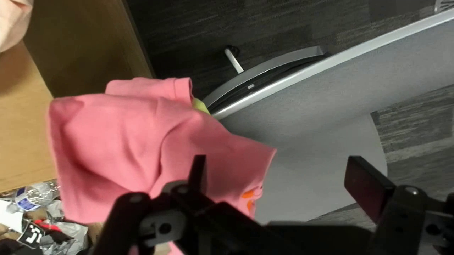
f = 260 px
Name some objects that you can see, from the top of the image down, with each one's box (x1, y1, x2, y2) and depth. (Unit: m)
- light pink cloth: [0, 0, 33, 52]; 0.252 m
- gray chair: [203, 9, 454, 222]; 0.227 m
- pink cloth: [47, 78, 275, 223]; 0.179 m
- yellow cloth: [192, 98, 210, 114]; 0.234 m
- clear plastic bottle: [7, 180, 59, 213]; 0.607 m
- crumpled plastic wrapper: [46, 200, 65, 223]; 0.668 m
- crumpled plastic wrapper: [54, 222, 88, 255]; 0.695 m

